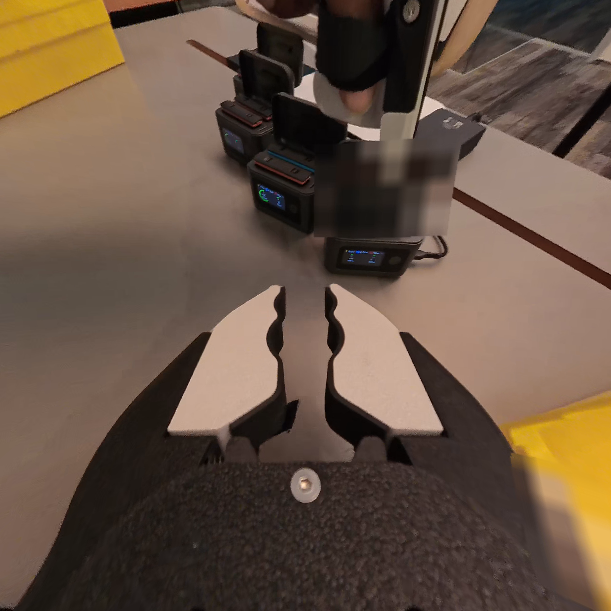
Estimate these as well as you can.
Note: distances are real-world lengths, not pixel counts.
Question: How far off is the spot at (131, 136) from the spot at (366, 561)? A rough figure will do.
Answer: around 0.48 metres

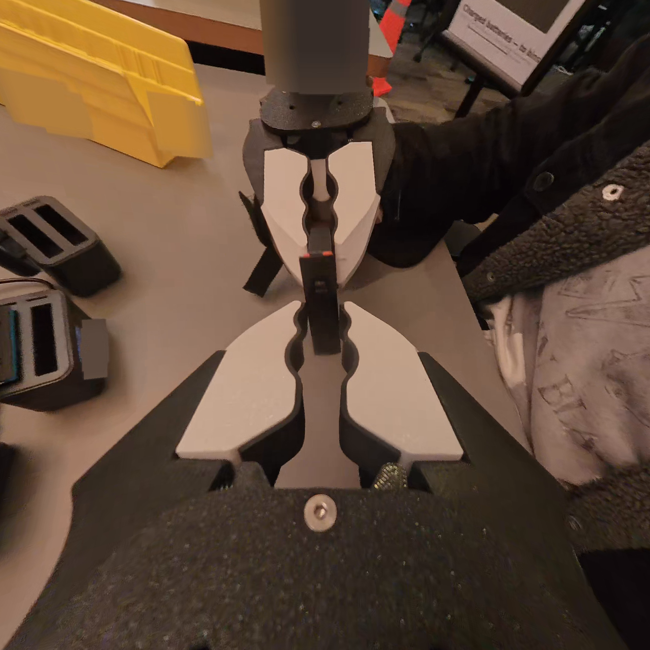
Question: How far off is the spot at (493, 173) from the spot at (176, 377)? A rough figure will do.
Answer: around 0.42 metres

